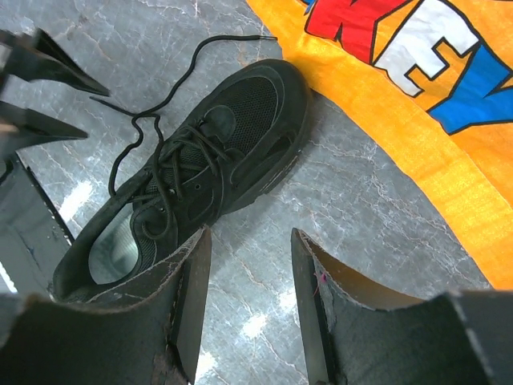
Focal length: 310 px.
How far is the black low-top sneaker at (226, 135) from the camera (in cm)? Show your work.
Actual size ≈ 21.8 cm
Edges: (85, 226), (306, 85)
Size in pixels = √((306 - 85)² + (226 - 85)²) = 262 px
Distance = focal length × actual size / size in pixels = 310 × 21.8 / 262 = 25.8 cm
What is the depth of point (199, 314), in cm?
11.5
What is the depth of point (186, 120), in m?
0.26
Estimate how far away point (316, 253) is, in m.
0.11
